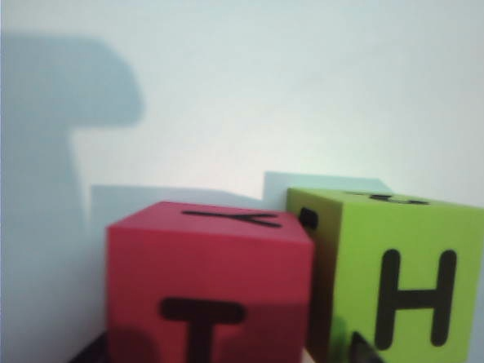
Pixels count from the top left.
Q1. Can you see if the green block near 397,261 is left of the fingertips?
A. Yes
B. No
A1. B. No

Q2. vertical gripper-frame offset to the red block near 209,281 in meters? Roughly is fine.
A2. 0.02 m up

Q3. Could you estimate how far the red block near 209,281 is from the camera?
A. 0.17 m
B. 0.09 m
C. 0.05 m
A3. B. 0.09 m

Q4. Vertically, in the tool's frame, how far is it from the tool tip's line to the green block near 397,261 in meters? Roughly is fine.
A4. 0.01 m up

